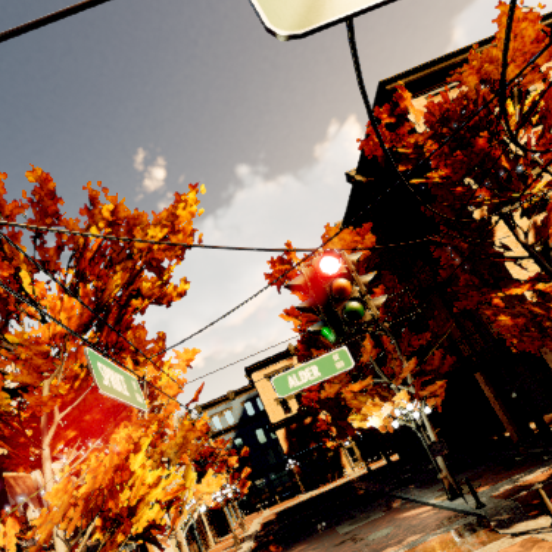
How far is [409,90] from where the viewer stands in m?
18.7

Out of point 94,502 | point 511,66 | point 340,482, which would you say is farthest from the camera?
point 340,482

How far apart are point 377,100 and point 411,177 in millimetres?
3290

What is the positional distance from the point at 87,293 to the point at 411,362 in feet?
34.5

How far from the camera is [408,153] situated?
46.2ft

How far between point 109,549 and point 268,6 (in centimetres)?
1007

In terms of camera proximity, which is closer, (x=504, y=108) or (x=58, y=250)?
(x=504, y=108)

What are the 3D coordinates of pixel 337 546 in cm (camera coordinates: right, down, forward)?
(222, 996, 1640)

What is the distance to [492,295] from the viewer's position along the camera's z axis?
12.9m

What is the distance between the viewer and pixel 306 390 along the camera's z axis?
47070 mm

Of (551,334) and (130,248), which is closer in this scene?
(130,248)

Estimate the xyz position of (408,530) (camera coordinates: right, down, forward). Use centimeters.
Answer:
(418, 818, 1452)

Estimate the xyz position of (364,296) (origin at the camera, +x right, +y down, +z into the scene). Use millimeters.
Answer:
(938, 259, 5222)

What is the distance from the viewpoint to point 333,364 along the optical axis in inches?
387

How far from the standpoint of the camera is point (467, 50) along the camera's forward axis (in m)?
18.8

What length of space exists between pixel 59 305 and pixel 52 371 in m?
1.60

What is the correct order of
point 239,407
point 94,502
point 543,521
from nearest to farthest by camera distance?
point 94,502 < point 543,521 < point 239,407

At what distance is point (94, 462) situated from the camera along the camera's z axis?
25.2ft

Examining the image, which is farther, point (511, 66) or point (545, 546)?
point (511, 66)

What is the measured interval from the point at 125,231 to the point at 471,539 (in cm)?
1099

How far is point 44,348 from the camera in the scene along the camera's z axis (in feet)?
24.5

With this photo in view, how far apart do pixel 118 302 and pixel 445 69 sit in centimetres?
1503

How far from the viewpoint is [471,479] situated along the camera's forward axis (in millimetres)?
17899
